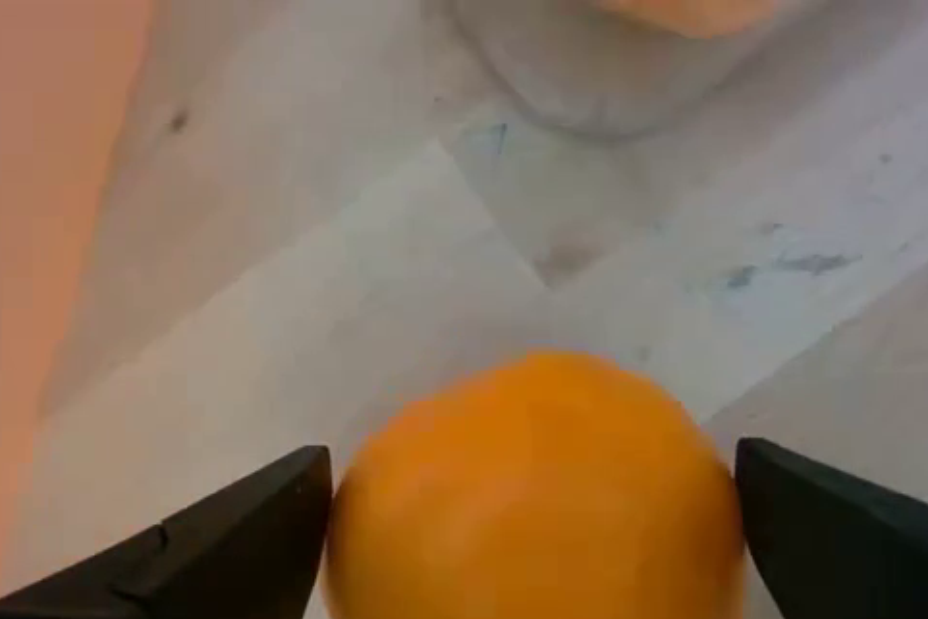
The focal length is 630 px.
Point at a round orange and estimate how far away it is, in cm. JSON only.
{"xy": [535, 521], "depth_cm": 8.7}
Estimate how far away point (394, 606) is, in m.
0.089
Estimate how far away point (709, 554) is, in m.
0.095
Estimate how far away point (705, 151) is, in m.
0.140
